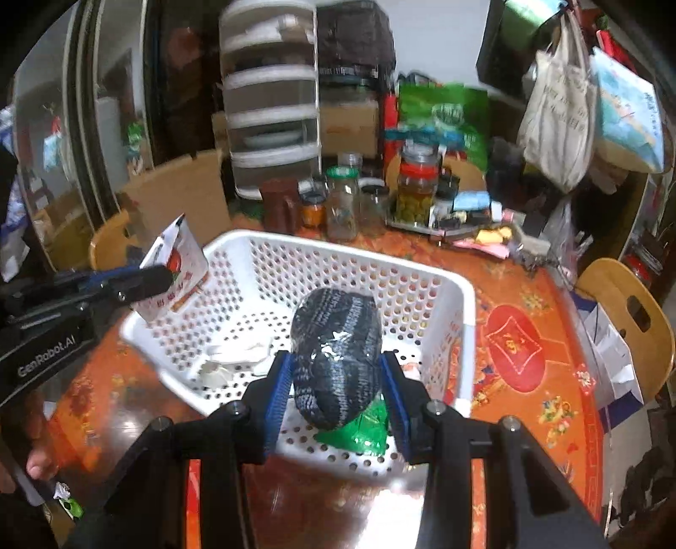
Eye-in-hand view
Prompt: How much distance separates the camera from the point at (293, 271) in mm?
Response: 328mm

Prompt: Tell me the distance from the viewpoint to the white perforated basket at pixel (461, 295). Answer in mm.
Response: 227mm

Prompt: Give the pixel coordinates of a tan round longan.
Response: Not in this picture

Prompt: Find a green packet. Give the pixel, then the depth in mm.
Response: (363, 430), 227mm

